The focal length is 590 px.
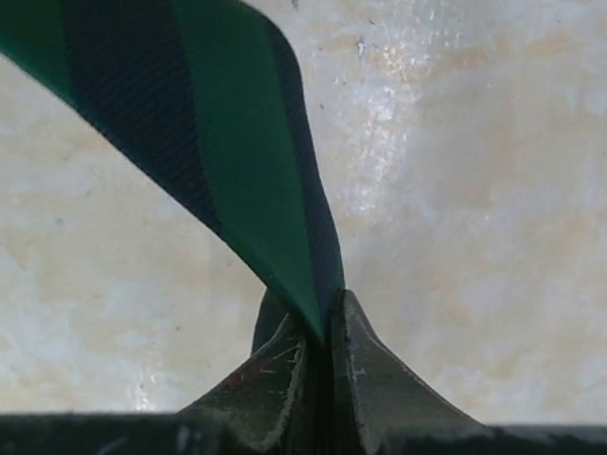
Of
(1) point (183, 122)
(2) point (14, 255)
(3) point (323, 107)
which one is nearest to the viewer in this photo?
(1) point (183, 122)

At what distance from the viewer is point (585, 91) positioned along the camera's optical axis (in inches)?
9.36

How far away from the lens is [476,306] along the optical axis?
28.4 cm

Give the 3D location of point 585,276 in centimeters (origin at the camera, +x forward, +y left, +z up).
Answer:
(28.0, -14.0, -2.5)

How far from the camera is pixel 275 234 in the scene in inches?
5.11

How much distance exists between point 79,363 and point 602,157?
26.0cm

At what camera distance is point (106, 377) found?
290 millimetres

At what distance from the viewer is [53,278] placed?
264 mm

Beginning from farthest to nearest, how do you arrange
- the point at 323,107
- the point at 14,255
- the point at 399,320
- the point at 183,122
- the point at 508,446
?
the point at 399,320 > the point at 14,255 > the point at 323,107 > the point at 183,122 > the point at 508,446

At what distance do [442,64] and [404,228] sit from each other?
7.4cm

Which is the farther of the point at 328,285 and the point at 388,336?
the point at 388,336

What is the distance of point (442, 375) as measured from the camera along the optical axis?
303 mm

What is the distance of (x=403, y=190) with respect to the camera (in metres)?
0.254

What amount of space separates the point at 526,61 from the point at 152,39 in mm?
170

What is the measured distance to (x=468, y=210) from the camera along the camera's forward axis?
10.25 inches

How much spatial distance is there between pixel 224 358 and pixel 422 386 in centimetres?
21.4

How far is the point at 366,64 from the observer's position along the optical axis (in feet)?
0.750

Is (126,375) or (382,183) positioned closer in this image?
(382,183)

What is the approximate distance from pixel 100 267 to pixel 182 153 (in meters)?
0.162

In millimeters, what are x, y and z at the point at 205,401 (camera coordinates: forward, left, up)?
(82, 13, -24)

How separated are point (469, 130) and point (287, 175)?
5.36 inches

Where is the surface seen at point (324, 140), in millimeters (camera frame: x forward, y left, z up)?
(242, -9, 36)
